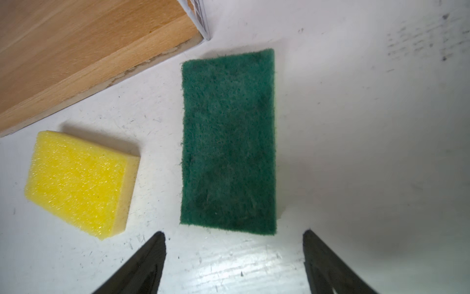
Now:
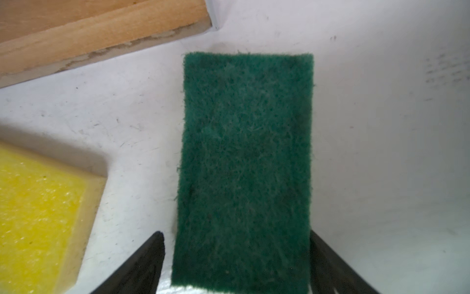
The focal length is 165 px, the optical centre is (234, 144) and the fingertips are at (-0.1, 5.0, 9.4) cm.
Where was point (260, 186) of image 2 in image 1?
[237, 151]
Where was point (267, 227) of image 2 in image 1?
[242, 181]
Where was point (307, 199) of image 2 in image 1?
[271, 159]
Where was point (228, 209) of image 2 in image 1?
[215, 169]
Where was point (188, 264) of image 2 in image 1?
[190, 209]
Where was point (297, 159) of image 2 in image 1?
[263, 129]
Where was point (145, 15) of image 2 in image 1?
[157, 39]
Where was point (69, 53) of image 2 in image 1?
[113, 73]
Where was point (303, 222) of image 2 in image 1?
[269, 176]
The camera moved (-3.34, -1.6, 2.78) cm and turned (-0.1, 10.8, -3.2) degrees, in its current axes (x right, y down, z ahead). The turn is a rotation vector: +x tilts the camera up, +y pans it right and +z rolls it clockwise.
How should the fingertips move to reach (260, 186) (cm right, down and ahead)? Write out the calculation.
Same point in image 1: (237, 151)
Lens distortion: small
Without the rotation = (237, 151) rotated by (0.1, -10.8, 3.2) degrees = (205, 150)
Disparity in x = 205 - 260 = -55 px
Pixels from centre = 205 - 234 = -29 px
Depth = (focal length * move right - pixels from centre * move ahead) / disparity = (165 * (-3.34) - (-29) * 2.78) / (-55) = (-551.1 - (-80.62)) / (-55) = -470.48 / (-55) = 8.6 cm
Right of the camera ~ 1.4 cm
Down from the camera ~ 2.0 cm
From the fingertips = (right, down, depth) - fingertips = (1.4, 2.0, 8.6) - (-0.1, 5.0, 9.4) = (1.5, -3.0, -0.8) cm
Between the fingers? no
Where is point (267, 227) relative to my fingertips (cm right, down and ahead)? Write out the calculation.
Same point in image 1: (242, 181)
Lens distortion: small
Without the rotation = (242, 181) rotated by (0.1, -10.8, 3.2) degrees = (209, 181)
Disparity in x = 209 - 267 = -58 px
Pixels from centre = 209 - 234 = -25 px
Depth = (focal length * move right - pixels from centre * move ahead) / disparity = (165 * (-3.34) - (-25) * 2.78) / (-58) = (-551.1 - (-69.5)) / (-58) = -481.6 / (-58) = 8.3 cm
Right of the camera ~ 1.6 cm
Down from the camera ~ 3.9 cm
From the fingertips = (right, down, depth) - fingertips = (1.6, 3.9, 8.3) - (-0.1, 5.0, 9.4) = (1.7, -1.1, -1.1) cm
Between the fingers? maybe
